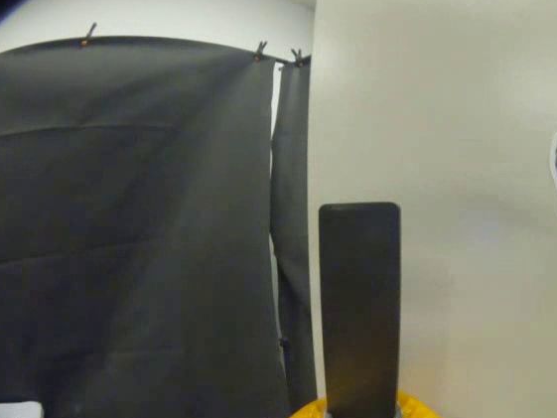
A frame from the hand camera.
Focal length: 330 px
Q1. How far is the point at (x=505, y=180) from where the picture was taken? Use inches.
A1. 4.1 inches

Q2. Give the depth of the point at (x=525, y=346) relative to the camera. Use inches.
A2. 3.5 inches

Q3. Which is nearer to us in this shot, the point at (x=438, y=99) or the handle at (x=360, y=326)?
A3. the handle at (x=360, y=326)

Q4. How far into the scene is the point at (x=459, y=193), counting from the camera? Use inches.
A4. 4.6 inches

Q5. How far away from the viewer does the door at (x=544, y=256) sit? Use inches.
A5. 3.6 inches

